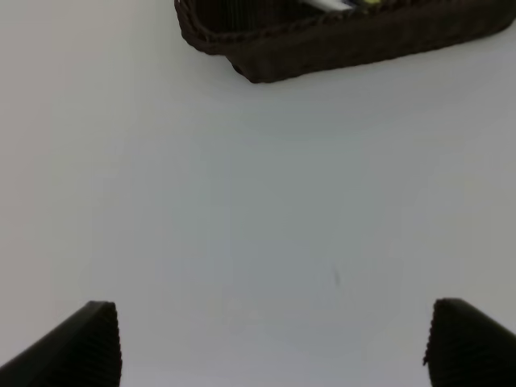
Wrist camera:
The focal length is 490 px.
end effector advance needed to reach the dark basket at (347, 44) (meters) = 0.319
the dark basket vertical displacement from fingertip boresight, wrist camera (meters; count up as positive) = 0.032
required lateral move for the dark basket = right
